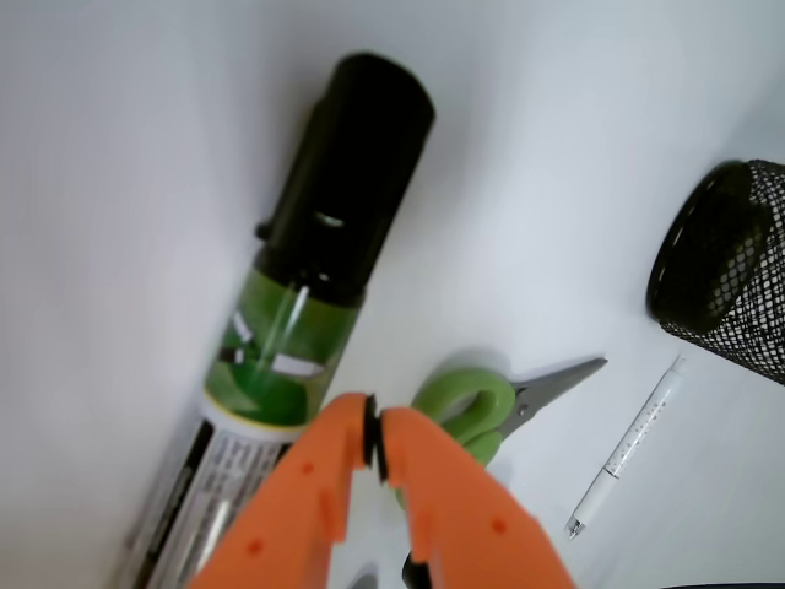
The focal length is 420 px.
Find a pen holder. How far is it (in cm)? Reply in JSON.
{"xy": [724, 263], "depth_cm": 17.2}
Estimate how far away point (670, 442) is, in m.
0.368
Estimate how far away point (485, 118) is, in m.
0.094
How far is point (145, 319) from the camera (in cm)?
6.6
